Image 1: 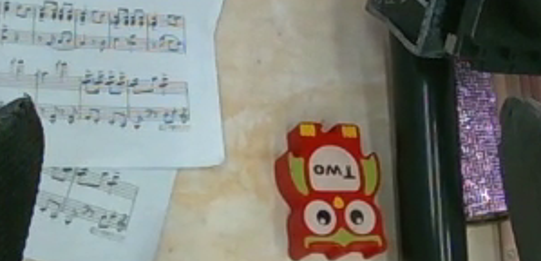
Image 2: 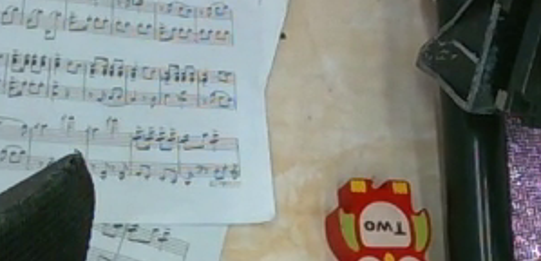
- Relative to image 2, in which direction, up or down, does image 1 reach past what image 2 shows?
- Down
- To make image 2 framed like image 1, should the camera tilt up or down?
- Down
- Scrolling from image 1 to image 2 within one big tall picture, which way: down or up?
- Up
